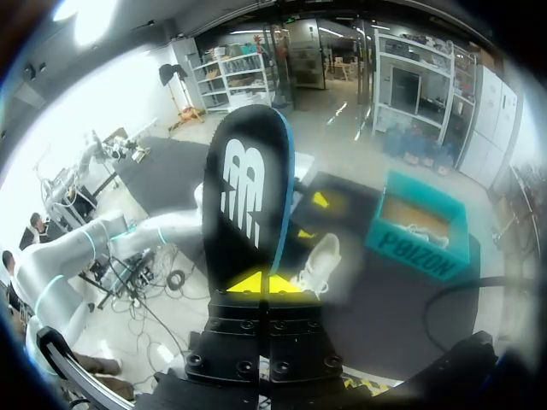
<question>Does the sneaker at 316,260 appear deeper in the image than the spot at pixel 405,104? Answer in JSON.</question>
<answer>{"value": false}</answer>
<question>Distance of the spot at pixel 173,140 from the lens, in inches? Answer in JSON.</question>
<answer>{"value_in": 62.6}</answer>
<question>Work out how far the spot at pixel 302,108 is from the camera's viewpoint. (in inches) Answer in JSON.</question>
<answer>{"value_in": 140.4}</answer>
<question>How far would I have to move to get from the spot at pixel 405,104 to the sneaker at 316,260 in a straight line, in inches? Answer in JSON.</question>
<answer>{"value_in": 106.9}</answer>
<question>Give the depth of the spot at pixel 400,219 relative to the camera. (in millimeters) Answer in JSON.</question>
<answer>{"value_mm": 596}</answer>
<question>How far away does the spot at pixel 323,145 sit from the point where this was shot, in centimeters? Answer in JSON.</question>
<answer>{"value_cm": 243.9}</answer>
